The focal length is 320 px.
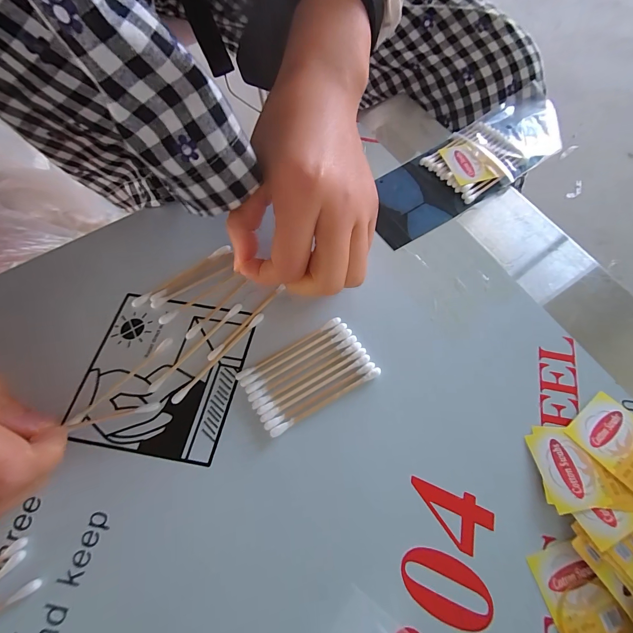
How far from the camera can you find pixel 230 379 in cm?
19.6

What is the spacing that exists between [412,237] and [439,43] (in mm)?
190

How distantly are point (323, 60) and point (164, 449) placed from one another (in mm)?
232

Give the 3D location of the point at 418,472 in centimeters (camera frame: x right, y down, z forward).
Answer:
(5.6, 8.5, 16.9)

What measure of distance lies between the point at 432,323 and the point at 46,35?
0.767ft

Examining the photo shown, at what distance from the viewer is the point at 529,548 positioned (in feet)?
0.496

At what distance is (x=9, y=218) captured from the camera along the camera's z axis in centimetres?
50.2

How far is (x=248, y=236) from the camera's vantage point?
199 mm

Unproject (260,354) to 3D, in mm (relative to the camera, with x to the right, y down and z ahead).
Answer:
(-35, 25, 208)

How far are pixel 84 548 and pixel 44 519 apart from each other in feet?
0.090

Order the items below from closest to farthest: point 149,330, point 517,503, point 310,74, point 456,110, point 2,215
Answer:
1. point 517,503
2. point 310,74
3. point 149,330
4. point 456,110
5. point 2,215

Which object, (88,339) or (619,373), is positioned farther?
(88,339)

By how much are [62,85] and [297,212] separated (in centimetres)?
12.7

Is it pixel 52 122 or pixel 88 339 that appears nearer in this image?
pixel 52 122

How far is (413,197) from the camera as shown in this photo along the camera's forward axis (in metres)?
0.244

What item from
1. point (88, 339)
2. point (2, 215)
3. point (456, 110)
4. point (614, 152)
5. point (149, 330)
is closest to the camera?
point (149, 330)

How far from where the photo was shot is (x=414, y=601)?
0.483ft

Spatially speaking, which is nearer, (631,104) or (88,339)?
(88,339)

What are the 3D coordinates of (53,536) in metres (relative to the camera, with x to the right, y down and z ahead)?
(-0.130, 0.111, 0.170)

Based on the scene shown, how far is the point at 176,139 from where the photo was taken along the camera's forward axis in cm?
15.6

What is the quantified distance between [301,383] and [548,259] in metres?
0.193

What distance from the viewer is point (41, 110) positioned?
0.616 ft

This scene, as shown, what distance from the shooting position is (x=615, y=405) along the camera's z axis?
172 millimetres
